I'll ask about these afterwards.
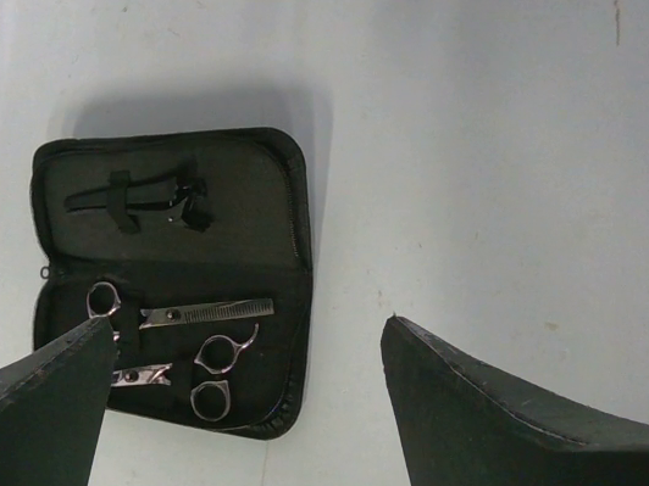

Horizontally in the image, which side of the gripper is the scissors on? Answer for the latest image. Left
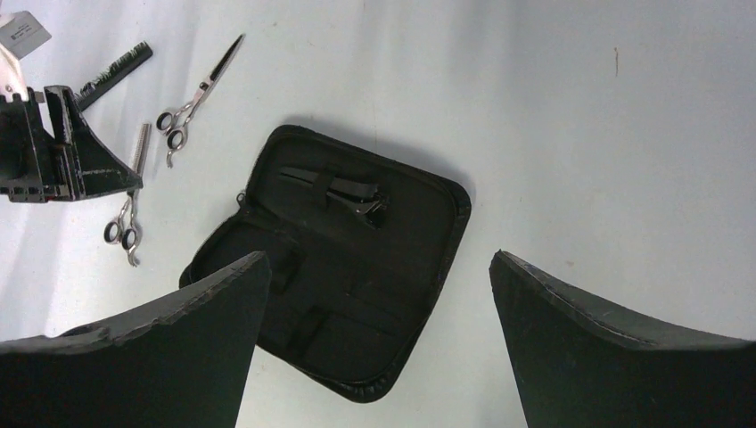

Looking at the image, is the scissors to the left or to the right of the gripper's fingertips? Left
